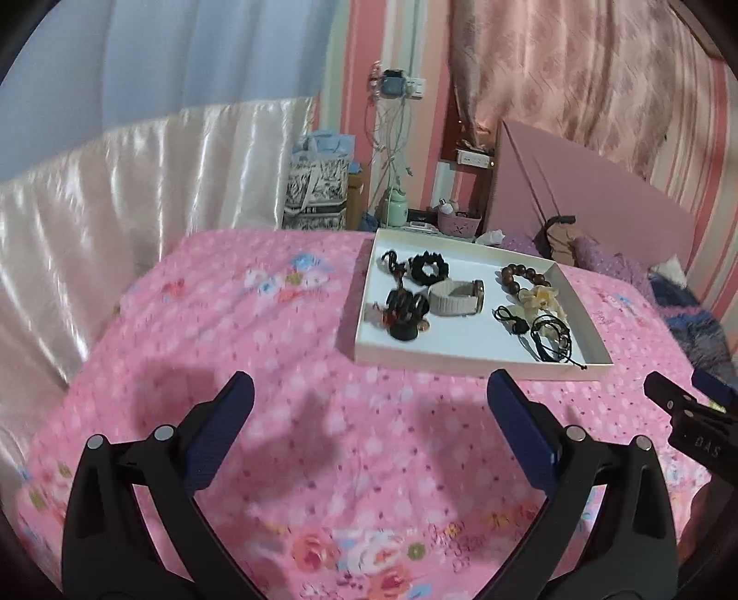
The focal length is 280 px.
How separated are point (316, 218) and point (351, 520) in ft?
2.71

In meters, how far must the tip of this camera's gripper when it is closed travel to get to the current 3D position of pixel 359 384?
0.15

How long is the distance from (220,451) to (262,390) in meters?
0.18

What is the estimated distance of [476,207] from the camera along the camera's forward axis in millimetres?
1260

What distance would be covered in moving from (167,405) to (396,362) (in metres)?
0.23

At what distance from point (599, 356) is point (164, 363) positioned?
20.87 inches

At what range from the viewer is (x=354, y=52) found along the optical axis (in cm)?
85.2

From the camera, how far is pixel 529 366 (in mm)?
260

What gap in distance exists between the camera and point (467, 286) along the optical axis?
0.37m

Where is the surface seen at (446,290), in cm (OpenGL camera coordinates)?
(10.5, 0.7, -37.7)

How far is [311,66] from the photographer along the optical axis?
2.804 feet

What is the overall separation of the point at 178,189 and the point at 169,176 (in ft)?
0.16

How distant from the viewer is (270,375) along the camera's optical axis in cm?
25.9

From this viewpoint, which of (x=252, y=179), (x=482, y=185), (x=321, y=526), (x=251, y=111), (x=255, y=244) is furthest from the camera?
(x=482, y=185)

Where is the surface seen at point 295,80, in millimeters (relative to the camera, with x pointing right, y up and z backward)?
(-178, 520, -527)

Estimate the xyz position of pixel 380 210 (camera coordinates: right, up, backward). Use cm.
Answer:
(5.4, 39.3, -127.7)

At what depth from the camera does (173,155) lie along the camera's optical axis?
33.9 cm

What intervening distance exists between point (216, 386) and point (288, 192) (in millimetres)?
714

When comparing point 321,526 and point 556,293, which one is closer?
point 321,526

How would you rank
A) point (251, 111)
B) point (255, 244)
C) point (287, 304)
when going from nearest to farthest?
point (287, 304) < point (255, 244) < point (251, 111)

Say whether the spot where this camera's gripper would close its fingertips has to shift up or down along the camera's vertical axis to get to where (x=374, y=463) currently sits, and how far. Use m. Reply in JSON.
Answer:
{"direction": "down", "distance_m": 0.103}

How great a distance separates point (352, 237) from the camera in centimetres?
47.4

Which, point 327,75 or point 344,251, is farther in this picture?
point 327,75

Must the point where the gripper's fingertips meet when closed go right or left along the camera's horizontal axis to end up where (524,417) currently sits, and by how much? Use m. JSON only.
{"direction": "right", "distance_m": 0.050}

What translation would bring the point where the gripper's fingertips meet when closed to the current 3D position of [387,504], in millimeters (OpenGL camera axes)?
(15, -127, -46)

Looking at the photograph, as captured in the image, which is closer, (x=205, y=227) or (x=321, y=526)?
(x=321, y=526)

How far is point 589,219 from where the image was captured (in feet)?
3.59
